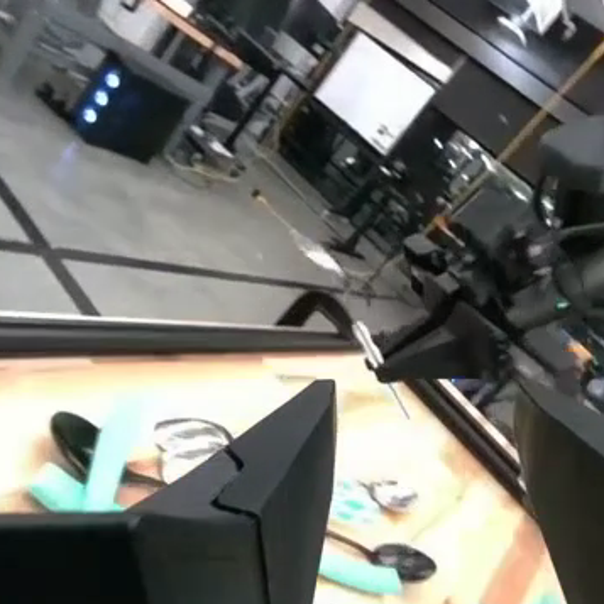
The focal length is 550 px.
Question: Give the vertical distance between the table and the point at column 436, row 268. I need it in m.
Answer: 0.20 m

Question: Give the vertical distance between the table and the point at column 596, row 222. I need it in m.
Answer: 0.30 m

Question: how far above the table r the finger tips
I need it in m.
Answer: 0.23 m

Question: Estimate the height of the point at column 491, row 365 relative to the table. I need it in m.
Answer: 0.19 m

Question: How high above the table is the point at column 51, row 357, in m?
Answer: 0.00 m

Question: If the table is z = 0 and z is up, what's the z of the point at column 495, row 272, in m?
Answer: 0.23 m

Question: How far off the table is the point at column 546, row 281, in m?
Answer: 0.25 m

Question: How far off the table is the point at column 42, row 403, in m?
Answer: 0.00 m

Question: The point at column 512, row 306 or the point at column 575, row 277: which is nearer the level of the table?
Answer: the point at column 512, row 306

